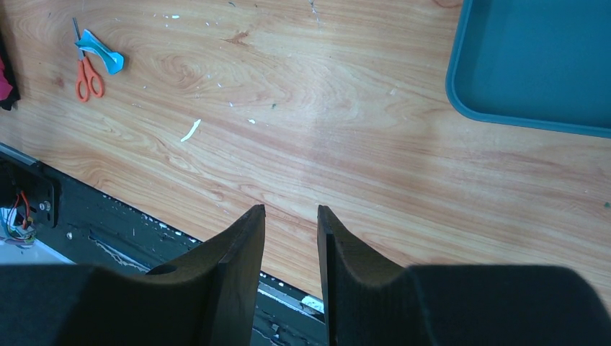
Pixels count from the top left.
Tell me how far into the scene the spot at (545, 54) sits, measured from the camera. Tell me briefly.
0.183 metres or so.
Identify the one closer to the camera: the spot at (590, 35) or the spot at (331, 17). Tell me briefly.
The spot at (590, 35), it seems.
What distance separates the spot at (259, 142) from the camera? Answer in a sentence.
Its depth is about 0.275 metres.
